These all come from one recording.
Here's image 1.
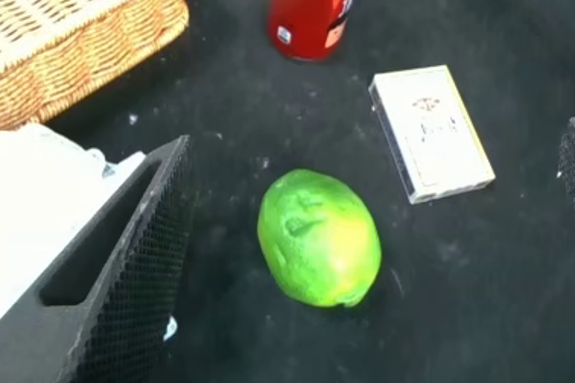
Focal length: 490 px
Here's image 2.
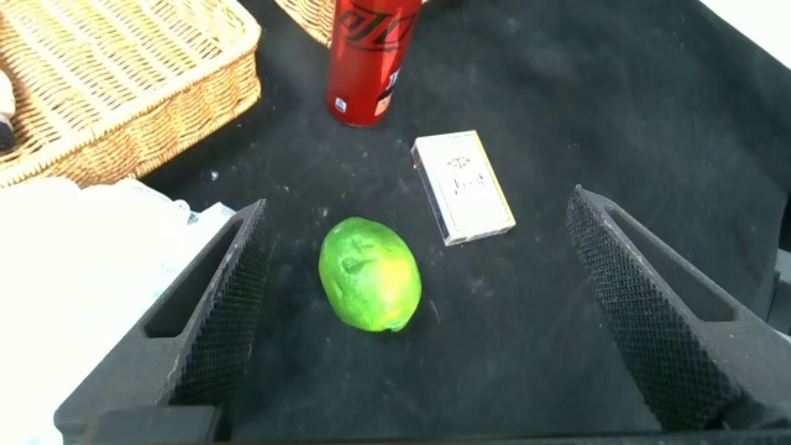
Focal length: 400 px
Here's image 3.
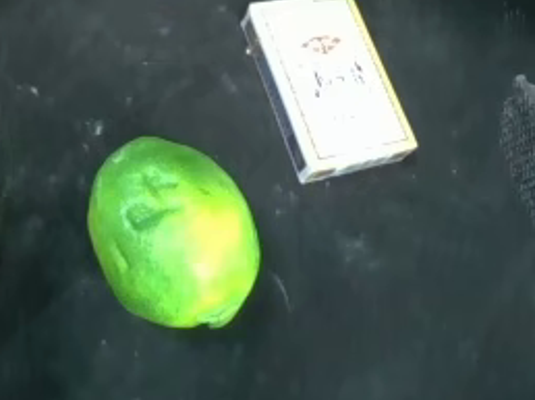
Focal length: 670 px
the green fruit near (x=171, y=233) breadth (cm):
6.6
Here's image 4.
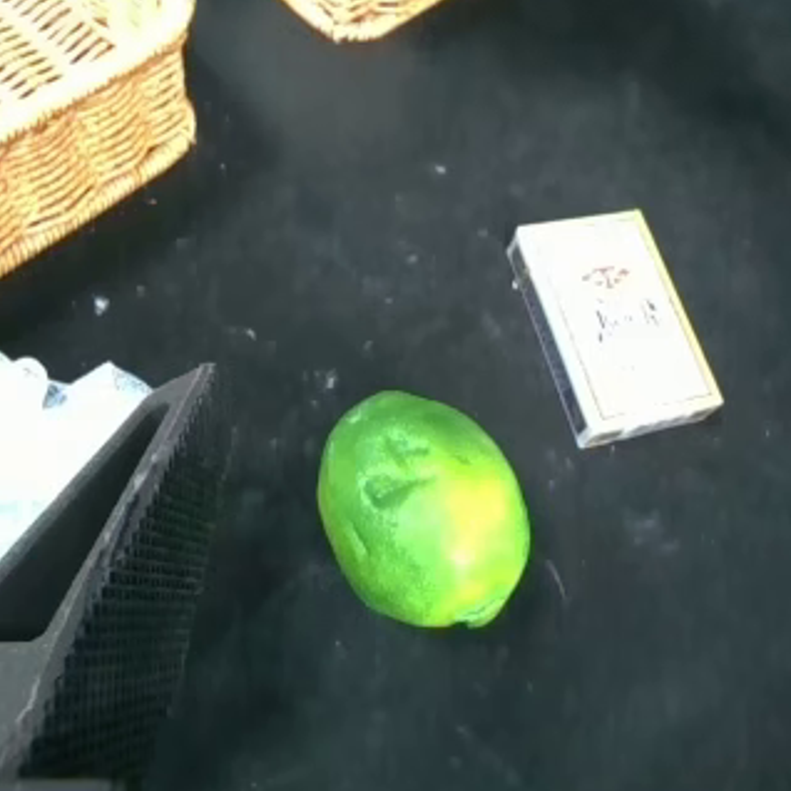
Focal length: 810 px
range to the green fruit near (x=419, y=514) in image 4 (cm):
24.1
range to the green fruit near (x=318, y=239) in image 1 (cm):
25.5
